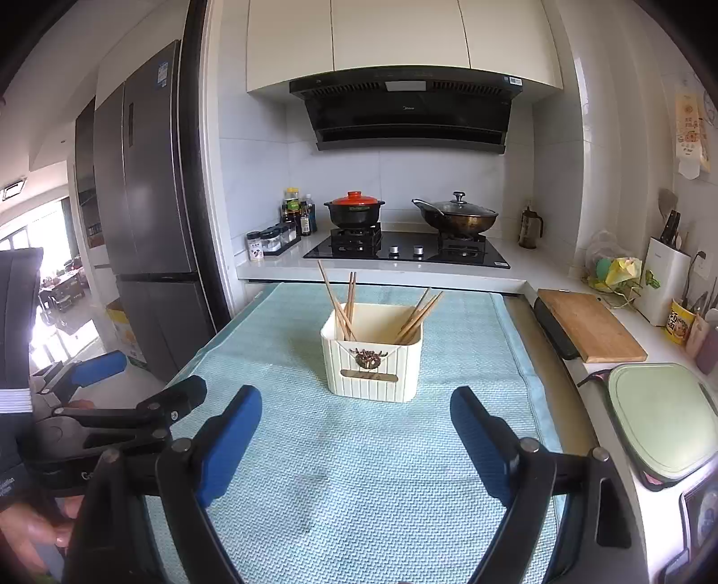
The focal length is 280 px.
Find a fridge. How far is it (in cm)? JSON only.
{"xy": [143, 197], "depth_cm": 87.5}
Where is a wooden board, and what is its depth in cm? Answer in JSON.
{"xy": [574, 317], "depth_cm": 50.8}
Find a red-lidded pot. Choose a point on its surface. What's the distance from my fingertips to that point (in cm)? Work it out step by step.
Where the fingertips would meet: at (357, 386), depth ≈ 12.9 cm
Red-lidded pot: at (352, 211), depth ≈ 103.5 cm
Ahead = object depth - fingertip depth = 103.5 - 12.9 = 90.6 cm
Right of the fingertips ≈ -0.9 cm
Down from the fingertips ≈ -42.4 cm
Distance = sqrt(ahead^2 + right^2 + down^2) = sqrt(90.6^2 + (-0.9)^2 + (-42.4)^2) = 100.0 cm
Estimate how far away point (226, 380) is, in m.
0.53
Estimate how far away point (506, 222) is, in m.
1.19
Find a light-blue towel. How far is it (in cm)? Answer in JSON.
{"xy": [345, 489], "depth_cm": 31.9}
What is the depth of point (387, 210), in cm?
132.3
